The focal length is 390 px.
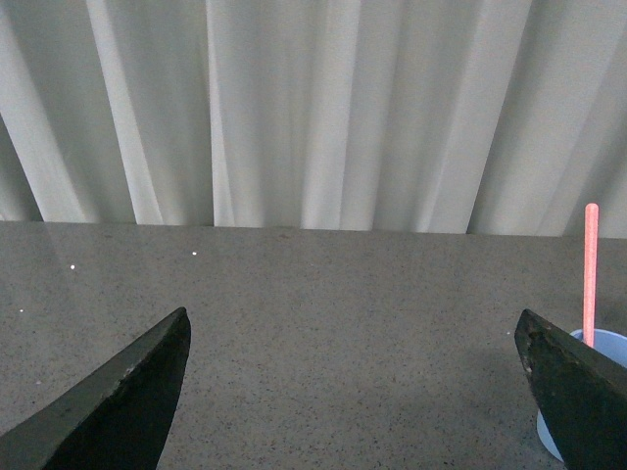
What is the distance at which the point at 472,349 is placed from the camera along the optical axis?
44.7 centimetres

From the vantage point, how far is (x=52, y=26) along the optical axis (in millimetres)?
509

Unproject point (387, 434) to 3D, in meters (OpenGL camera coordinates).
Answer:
(0.068, -0.177, -0.354)

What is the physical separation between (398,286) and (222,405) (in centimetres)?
28.2

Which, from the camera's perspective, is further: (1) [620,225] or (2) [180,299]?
(1) [620,225]

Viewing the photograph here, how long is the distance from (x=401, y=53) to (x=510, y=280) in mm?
356

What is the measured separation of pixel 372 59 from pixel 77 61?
405mm

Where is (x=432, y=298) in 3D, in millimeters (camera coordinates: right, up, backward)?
(160, -77, -524)

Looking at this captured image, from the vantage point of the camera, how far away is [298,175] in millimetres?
636

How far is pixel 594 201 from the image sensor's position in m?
0.651

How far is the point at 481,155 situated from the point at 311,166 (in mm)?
261

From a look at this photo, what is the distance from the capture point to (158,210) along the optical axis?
63.9 centimetres

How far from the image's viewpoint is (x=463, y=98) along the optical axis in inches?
21.20

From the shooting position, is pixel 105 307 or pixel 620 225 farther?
pixel 620 225

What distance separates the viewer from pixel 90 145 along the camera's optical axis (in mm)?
609

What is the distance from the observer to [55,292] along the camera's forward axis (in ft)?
1.674

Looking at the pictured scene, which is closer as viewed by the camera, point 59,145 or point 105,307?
point 105,307
